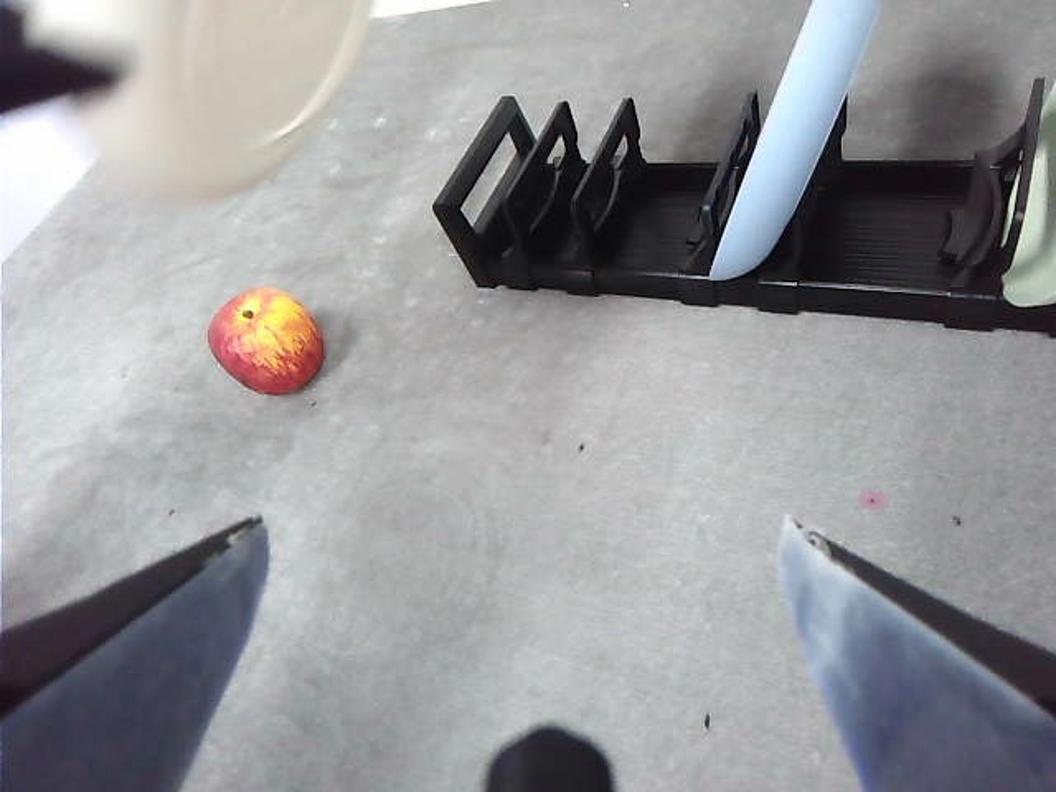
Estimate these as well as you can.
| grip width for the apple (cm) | 7.6 |
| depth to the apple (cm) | 50.9 |
